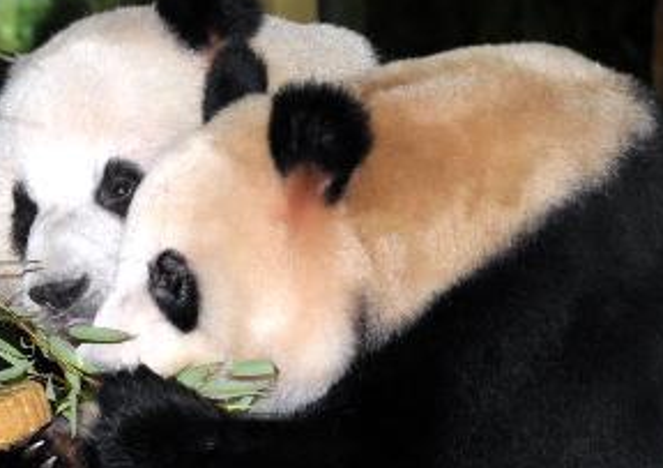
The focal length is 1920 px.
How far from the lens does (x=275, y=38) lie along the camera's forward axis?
115 inches

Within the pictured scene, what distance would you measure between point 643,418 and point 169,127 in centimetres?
87

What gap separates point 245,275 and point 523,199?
342mm

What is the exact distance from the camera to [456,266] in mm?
2218

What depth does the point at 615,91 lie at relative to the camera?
2.39m

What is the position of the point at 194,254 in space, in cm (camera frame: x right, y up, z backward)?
(-16, -2, -230)

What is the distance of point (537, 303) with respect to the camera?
222 centimetres

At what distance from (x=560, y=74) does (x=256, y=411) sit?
57 cm

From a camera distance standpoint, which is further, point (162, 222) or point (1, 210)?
point (1, 210)

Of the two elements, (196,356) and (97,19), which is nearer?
(196,356)

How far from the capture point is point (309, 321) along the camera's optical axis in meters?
2.29

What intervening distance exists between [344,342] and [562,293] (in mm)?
262

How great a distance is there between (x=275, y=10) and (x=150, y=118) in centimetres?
618

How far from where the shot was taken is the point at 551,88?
2.37 m

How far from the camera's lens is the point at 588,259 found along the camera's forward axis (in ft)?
7.39

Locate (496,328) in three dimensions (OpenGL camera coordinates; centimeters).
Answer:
(19, -11, -221)

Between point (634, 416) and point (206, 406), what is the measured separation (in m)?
0.52

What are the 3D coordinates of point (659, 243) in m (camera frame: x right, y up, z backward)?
(0.39, -0.01, -2.31)

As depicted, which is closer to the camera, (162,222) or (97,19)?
(162,222)

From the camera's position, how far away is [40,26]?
33.0ft

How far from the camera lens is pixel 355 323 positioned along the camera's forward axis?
227cm
